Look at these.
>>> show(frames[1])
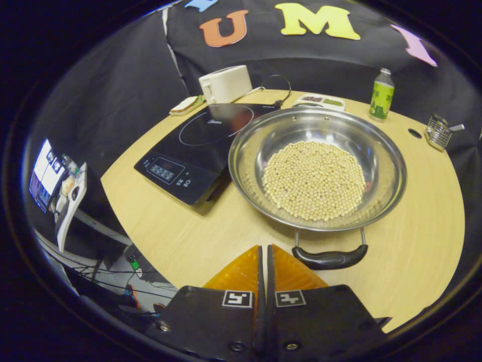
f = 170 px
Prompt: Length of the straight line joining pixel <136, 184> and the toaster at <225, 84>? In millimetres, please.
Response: About 495 millimeters.

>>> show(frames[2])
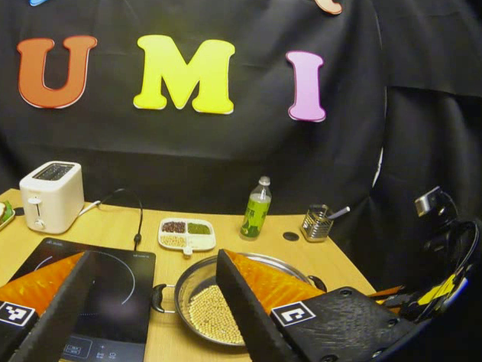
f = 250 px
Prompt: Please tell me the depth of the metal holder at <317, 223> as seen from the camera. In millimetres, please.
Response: About 675 millimeters.

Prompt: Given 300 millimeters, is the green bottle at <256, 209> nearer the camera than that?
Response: No.

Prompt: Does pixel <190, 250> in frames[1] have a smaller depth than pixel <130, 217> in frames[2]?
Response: Yes.

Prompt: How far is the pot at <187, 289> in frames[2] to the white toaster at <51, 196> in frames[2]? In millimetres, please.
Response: About 394 millimeters.

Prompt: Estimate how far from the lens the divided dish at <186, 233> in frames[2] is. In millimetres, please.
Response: About 640 millimeters.

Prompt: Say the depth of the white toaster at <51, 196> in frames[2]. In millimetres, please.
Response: About 441 millimeters.

